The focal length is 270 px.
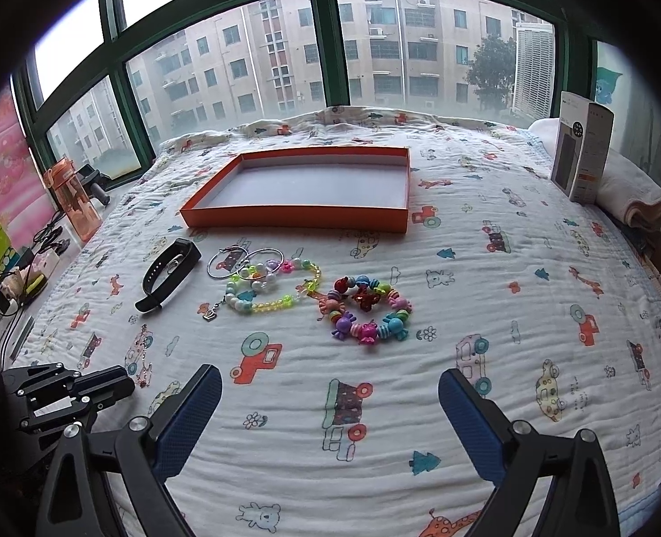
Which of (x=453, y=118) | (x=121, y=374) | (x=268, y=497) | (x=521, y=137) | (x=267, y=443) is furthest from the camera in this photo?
(x=453, y=118)

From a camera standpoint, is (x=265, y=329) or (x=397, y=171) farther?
(x=397, y=171)

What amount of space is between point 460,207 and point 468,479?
0.29 metres

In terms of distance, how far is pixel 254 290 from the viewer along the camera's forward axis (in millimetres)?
245

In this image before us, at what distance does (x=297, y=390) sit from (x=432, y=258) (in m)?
0.17

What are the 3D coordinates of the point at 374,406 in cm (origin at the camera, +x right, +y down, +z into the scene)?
(2.8, 8.7, 15.6)

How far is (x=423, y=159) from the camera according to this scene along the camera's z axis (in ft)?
1.37

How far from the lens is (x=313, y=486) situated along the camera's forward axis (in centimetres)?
12.0

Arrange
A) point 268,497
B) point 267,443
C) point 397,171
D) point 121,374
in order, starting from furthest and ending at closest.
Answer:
point 397,171, point 121,374, point 267,443, point 268,497

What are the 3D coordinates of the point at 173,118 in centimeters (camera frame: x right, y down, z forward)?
(-45.5, -44.8, 61.4)

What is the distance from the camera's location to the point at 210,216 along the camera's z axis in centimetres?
32.6

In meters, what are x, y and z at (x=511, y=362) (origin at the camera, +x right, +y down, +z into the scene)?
(0.133, 0.066, 0.159)

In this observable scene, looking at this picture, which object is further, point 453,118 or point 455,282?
point 453,118

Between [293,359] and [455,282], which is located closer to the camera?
[293,359]

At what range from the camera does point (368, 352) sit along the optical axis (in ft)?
0.61

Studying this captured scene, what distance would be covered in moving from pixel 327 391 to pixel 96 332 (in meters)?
0.28

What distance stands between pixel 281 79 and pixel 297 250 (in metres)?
0.53

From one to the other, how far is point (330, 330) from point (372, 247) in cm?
10.4

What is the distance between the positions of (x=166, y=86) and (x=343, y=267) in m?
0.76

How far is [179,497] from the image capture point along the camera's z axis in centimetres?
11.0

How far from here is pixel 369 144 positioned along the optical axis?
0.48 metres

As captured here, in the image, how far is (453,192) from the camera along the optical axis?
0.33 m

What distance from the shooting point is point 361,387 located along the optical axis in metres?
0.17
